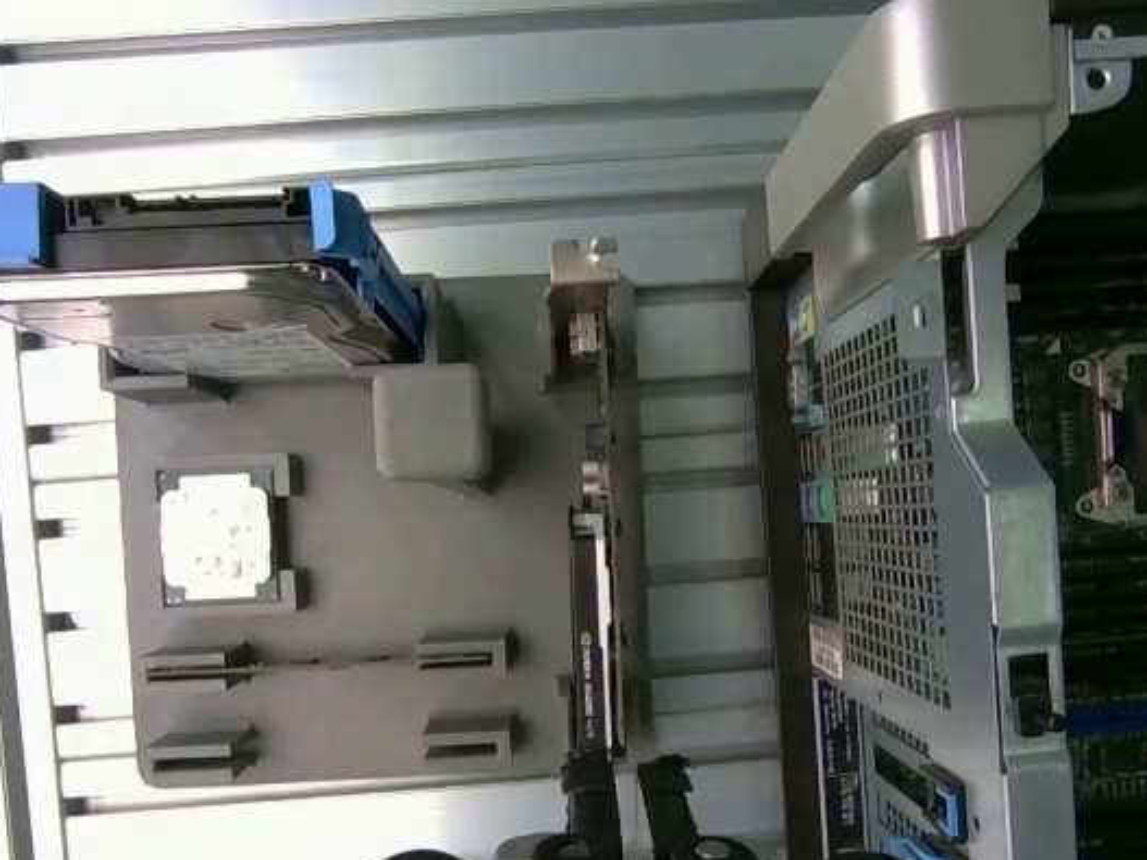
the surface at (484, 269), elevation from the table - 0.0 centimetres
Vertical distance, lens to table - 36.8 centimetres
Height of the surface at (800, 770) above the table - 1.7 centimetres
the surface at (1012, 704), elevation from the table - 16.7 centimetres
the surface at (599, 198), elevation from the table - 0.0 centimetres
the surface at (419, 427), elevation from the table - 14.5 centimetres
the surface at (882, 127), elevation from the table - 15.7 centimetres
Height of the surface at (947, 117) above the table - 16.5 centimetres
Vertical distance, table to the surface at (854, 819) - 1.8 centimetres
